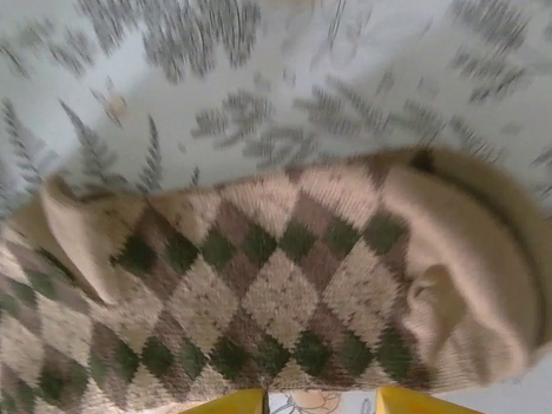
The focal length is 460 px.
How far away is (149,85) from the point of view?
0.185 meters

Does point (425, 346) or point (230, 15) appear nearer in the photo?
point (425, 346)

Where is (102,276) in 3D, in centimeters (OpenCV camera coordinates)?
(-6.2, 2.5, 16.8)

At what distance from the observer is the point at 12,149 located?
21.2 cm

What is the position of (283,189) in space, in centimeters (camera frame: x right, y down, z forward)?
(0.3, -0.6, 15.5)

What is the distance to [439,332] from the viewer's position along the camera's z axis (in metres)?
0.137

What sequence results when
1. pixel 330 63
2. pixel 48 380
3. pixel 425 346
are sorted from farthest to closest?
pixel 48 380 → pixel 330 63 → pixel 425 346

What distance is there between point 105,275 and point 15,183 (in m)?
0.076

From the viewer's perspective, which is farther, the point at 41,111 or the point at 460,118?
the point at 41,111

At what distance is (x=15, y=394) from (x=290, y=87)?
173 mm

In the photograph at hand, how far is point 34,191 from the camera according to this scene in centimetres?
20.8

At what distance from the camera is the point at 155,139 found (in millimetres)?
186

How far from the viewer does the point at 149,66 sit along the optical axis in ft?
0.607

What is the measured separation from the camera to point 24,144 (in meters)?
0.209

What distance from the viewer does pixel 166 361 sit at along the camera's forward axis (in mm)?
173

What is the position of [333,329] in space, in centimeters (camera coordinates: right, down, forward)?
(1.9, 4.2, 15.3)

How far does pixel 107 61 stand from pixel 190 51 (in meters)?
0.037

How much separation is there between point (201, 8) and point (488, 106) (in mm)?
108

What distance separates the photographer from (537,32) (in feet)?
0.446

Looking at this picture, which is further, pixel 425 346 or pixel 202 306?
pixel 202 306

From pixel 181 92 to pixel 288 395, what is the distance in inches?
4.79

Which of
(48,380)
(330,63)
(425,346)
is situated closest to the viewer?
(425,346)
